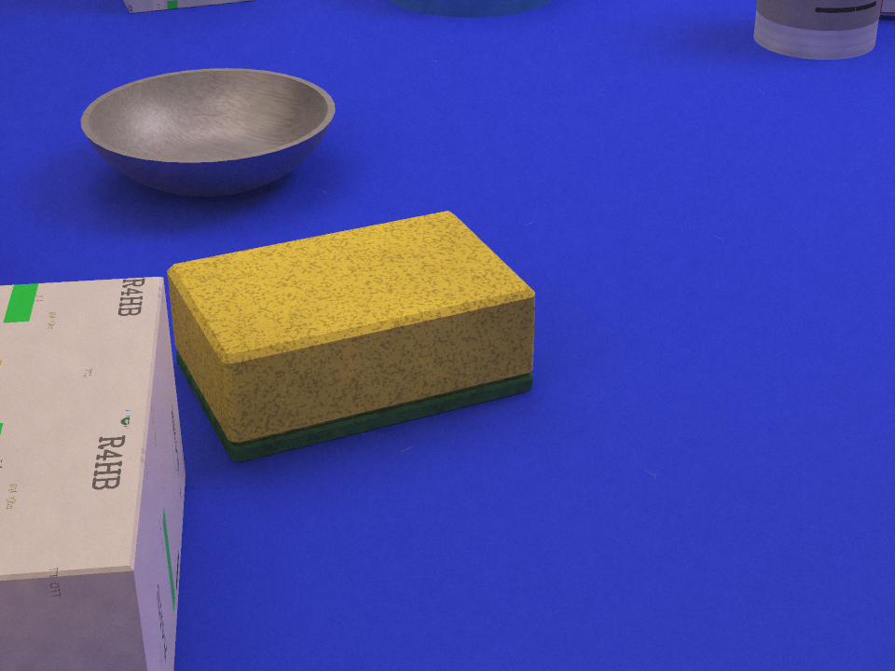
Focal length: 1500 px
the bowl @ (x=209, y=129) observed depth:
25.9 inches.
relative depth the point at (x=54, y=15) wrt the point at (x=154, y=132):
6.6 inches.
the sponge @ (x=350, y=333) camera range:
17.5 inches.
